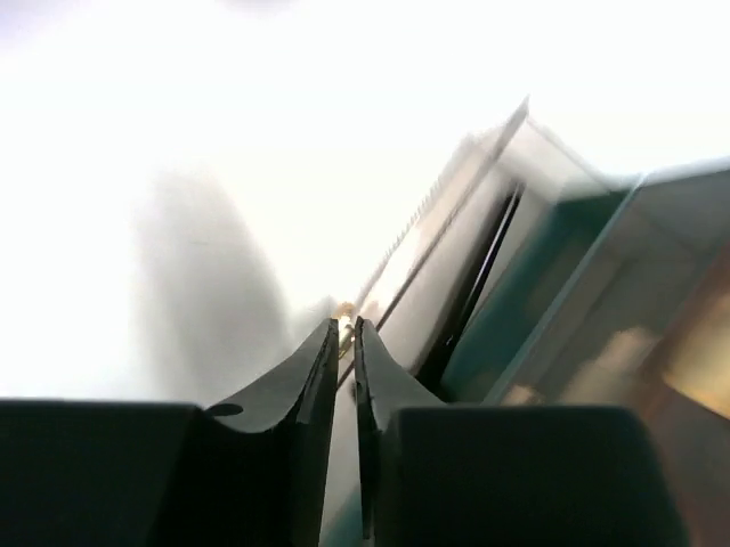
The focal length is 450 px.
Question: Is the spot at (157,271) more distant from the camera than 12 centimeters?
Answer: Yes

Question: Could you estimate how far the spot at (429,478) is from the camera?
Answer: The picture puts the spot at (429,478) at a depth of 3.6 centimeters.

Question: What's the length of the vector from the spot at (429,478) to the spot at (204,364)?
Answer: A string stretched from the spot at (429,478) to the spot at (204,364) would measure 29.3 centimeters.

